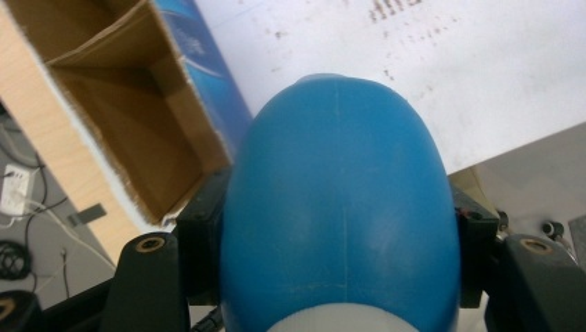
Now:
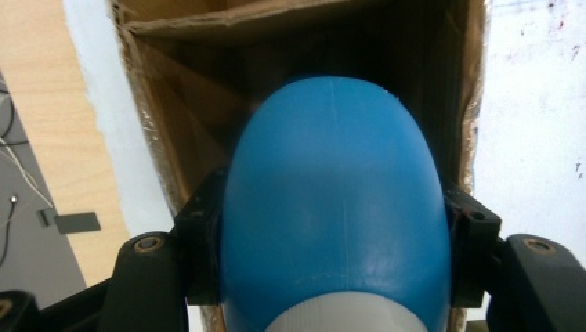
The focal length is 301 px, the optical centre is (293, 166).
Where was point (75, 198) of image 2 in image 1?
[85, 197]
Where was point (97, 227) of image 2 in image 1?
[104, 212]
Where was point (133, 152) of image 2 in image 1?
hidden
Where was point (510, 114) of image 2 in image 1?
[326, 53]
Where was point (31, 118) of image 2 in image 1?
[45, 151]
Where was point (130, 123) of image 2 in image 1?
hidden
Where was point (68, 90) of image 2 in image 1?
[61, 126]
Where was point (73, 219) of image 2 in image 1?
[88, 211]
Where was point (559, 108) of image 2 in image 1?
[354, 40]
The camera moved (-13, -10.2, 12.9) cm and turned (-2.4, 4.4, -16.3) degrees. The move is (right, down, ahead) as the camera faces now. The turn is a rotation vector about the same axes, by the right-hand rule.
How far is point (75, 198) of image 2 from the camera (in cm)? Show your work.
In image 1: (85, 197)
Lens distortion: small
Without the rotation = (85, 197) rotated by (2.4, -4.4, 16.3) degrees = (50, 119)
Disparity in y = 119 - 198 = -79 px
Pixels from centre = 119 - 166 = -47 px
Depth = (focal length * move down - pixels from centre * move ahead) / disparity = (301 * (-10.2) - (-47) * 12.9) / (-79) = (-3070.2 - (-606.3)) / (-79) = -2463.9 / (-79) = 31.2 cm
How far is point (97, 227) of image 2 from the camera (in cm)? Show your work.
In image 1: (104, 212)
Lens distortion: small
Without the rotation = (104, 212) rotated by (2.4, -4.4, 16.3) degrees = (67, 140)
Disparity in y = 140 - 227 = -87 px
Pixels from centre = 140 - 166 = -26 px
Depth = (focal length * move down - pixels from centre * move ahead) / disparity = (301 * (-10.2) - (-26) * 12.9) / (-87) = (-3070.2 - (-335.4)) / (-87) = -2734.8 / (-87) = 31.4 cm
